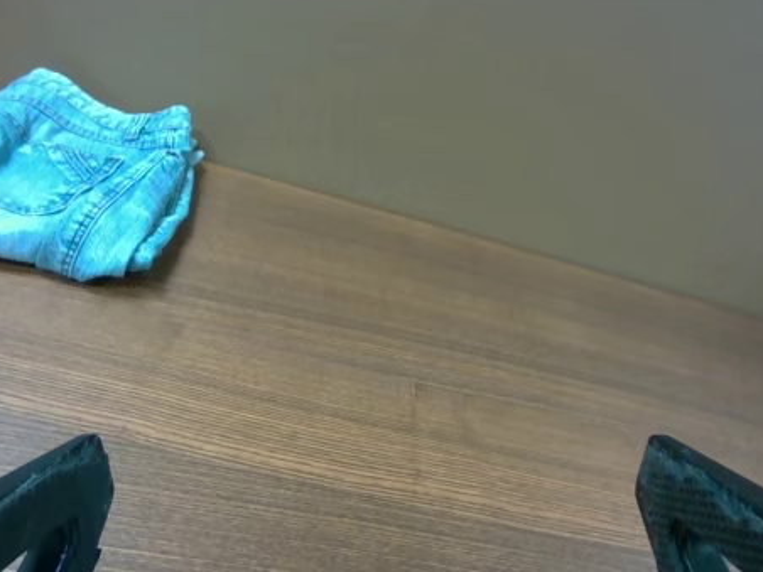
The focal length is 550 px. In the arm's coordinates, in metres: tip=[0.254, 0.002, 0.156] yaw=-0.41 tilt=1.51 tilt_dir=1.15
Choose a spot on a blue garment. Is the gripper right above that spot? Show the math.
Blue garment: pixel (37, 178)
Where the gripper would land: below the picture
Offset right in the picture ~ -0.233 m
Offset up in the picture ~ 0.332 m
Picture right, in the arm's axes = (cos(yaw), sin(yaw)) = (cos(-0.41), sin(-0.41)) = (0.917, -0.399)
Picture up, in the arm's axes = (-sin(yaw), cos(yaw)) = (0.399, 0.917)
Move = offset right * picture right + offset up * picture up = -0.233 * (0.917, -0.399) + 0.332 * (0.399, 0.917) = (-0.081, 0.397) m
New position = tip + move = (0.254, 0.002) + (-0.081, 0.397) = (0.173, 0.399) m
Length of the move = sqrt((-0.081)**2 + 0.397**2) = 0.405 m
Lined up (within 0.02 m)? 0.405 >= 0.02, so no
